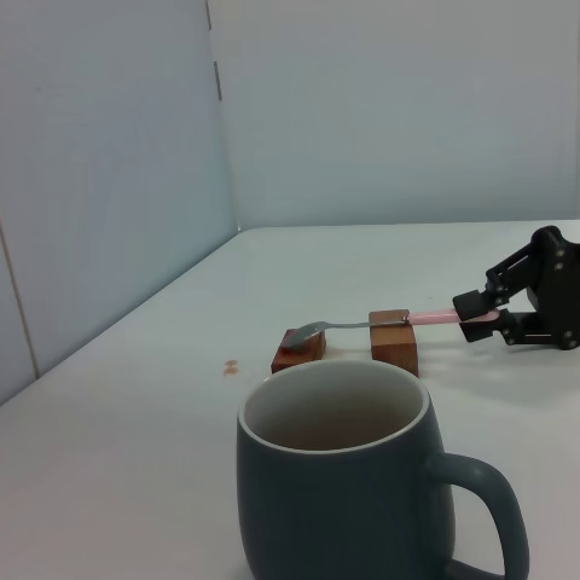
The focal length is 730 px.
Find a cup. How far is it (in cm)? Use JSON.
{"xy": [359, 485], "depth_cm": 27.2}
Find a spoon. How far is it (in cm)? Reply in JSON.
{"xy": [377, 322], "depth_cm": 52.9}
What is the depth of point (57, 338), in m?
0.612
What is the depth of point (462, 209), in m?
0.860
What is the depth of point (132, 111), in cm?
71.6
